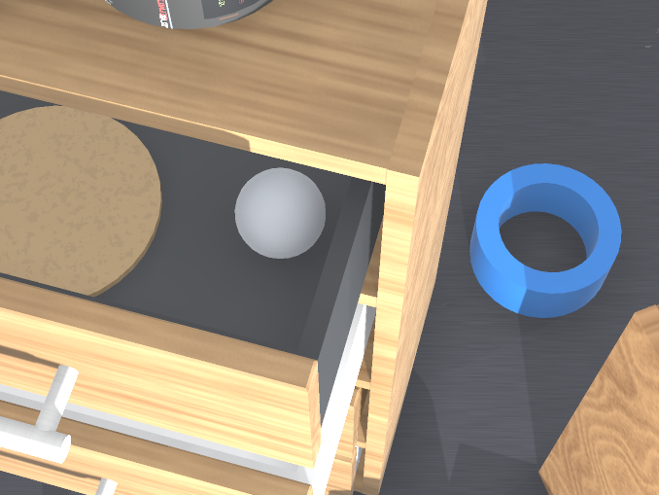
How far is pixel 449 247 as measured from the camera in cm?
93.2

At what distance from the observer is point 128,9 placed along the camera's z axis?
433 mm

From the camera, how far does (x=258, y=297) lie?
0.519 meters

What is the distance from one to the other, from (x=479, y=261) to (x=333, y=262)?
473 mm

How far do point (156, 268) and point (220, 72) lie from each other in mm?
123

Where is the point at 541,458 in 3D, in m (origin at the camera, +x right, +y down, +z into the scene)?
(0.156, 0.155, 0.857)

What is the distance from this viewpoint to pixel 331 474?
77.4cm

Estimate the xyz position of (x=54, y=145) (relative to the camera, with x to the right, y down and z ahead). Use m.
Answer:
(-0.128, -0.048, 0.548)

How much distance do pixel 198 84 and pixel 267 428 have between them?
133 mm

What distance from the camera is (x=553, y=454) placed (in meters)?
0.799

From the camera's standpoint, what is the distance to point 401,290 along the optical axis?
1.658ft

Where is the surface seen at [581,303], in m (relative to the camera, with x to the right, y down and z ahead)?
(0.195, 0.044, 0.900)

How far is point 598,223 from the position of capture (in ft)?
2.909

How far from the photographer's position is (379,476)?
0.791 meters

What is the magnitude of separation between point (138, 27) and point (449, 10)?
0.118 m

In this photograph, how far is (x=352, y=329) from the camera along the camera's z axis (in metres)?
0.550

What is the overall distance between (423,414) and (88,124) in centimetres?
41.1

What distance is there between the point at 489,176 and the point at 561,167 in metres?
0.071
